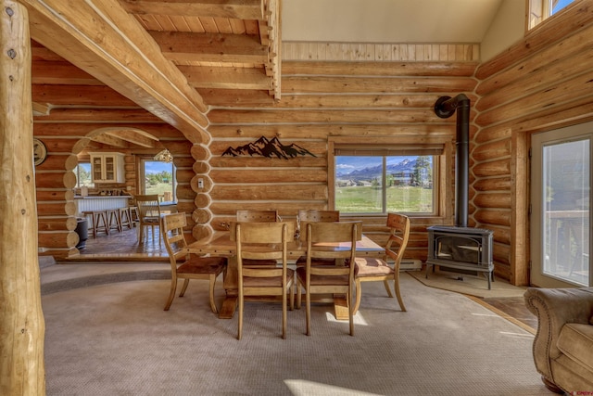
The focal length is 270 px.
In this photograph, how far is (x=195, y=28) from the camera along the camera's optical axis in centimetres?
272

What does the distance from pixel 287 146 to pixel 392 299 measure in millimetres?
2852

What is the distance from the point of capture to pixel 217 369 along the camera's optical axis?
2.06m

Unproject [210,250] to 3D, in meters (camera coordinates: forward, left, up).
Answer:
(2.70, 0.86, -0.53)

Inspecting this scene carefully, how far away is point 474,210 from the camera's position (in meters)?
4.67

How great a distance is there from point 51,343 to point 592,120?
5981 millimetres

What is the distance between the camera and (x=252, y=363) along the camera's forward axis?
213 cm

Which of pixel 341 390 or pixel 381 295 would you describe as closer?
pixel 341 390

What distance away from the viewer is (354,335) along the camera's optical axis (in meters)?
2.54

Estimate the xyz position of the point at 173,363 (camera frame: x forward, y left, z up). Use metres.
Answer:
(2.14, 0.98, -1.32)

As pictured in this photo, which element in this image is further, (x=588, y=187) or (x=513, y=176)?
(x=513, y=176)

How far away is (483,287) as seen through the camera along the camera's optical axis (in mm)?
3818

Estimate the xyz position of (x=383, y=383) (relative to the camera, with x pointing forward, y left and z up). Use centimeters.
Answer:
(191, -62, -132)

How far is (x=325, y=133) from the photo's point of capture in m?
4.69

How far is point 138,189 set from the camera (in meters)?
9.97

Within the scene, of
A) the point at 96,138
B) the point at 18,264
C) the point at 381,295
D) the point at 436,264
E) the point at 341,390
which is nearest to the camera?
the point at 18,264

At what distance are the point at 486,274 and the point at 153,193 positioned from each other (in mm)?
10471

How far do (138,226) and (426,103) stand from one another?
6.63 metres

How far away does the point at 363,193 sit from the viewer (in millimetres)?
5031

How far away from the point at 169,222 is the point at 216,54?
187 cm

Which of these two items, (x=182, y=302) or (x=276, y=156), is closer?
(x=182, y=302)

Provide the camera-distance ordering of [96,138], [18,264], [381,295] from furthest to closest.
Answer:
[96,138]
[381,295]
[18,264]

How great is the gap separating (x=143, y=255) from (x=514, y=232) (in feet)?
19.7
